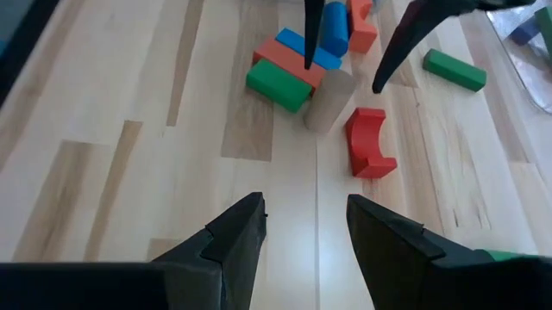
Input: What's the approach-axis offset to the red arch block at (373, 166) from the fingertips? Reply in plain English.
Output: Along the gripper's pointing direction, the red arch block at (373, 166) lies ahead of the fingertips by 12.7 centimeters.
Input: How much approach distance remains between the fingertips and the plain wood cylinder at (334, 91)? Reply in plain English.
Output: The along-axis distance from the fingertips to the plain wood cylinder at (334, 91) works out to 13.4 centimeters.
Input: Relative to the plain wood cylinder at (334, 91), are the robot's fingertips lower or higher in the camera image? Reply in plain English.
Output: The robot's fingertips are lower in the camera image.
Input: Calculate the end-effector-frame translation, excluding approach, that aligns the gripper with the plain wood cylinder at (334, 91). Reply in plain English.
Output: Centering the claw on the plain wood cylinder at (334, 91) means moving it 3.2 centimeters right and 2.5 centimeters up.
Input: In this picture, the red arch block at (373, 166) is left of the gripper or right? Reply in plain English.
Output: Aligning the TCP with the red arch block at (373, 166) requires a shift to the right.
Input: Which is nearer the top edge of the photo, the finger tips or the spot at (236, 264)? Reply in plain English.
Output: The finger tips are closer to the top edge than the spot at (236, 264).
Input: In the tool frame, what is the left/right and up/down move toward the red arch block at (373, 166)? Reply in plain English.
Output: In the gripper's own frame, pointing the fingers straight at the red arch block at (373, 166) calls for a shift of 6.9 centimeters right and 3.8 centimeters down.
